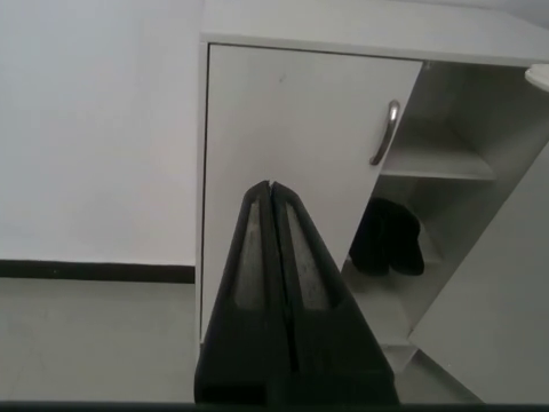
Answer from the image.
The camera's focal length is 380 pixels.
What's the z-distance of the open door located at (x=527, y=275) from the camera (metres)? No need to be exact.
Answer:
0.69
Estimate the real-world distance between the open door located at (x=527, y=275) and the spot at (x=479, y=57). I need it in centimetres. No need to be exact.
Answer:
42
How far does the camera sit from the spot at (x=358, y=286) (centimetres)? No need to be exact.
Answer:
104
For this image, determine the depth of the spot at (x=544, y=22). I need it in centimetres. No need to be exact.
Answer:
77
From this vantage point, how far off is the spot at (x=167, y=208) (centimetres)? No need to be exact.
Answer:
95
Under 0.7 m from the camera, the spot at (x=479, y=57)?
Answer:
yes
